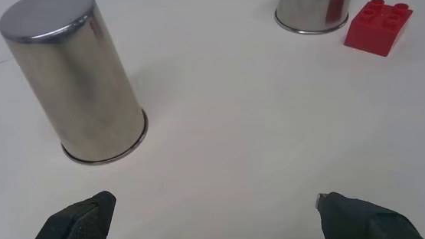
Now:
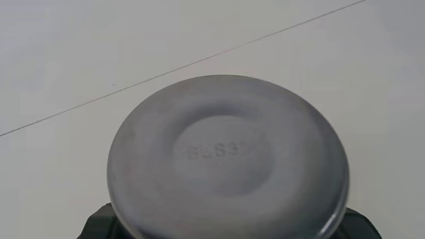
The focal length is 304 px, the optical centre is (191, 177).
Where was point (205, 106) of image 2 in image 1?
out of view
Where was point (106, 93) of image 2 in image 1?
hidden
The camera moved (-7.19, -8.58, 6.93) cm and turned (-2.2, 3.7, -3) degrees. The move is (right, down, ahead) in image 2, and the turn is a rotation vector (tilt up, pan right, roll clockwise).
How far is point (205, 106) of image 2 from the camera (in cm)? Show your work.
Match in image 1: out of view, so can't triangulate
Depth by eye ≈ 7.0 cm
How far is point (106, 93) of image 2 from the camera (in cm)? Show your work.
Match in image 1: hidden, so can't triangulate
Depth by eye ≈ 18.5 cm
